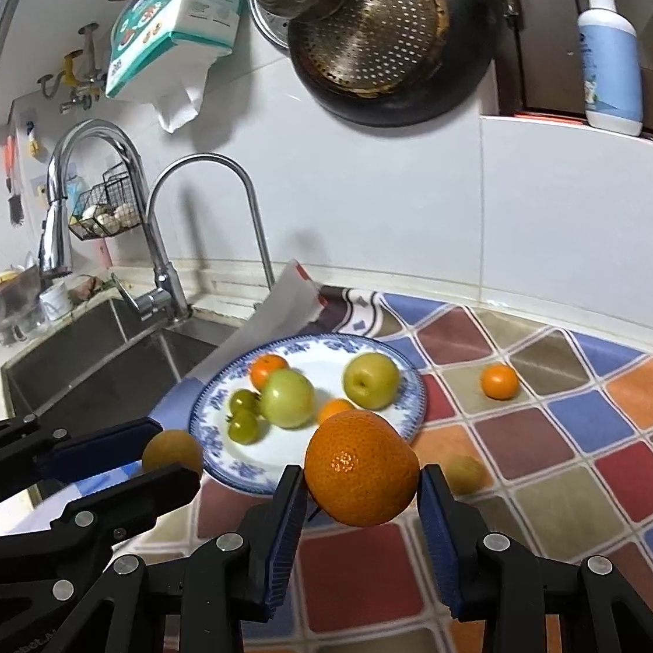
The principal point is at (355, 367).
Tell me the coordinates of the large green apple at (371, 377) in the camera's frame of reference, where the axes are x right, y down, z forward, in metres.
[0.008, 0.000, 0.294]
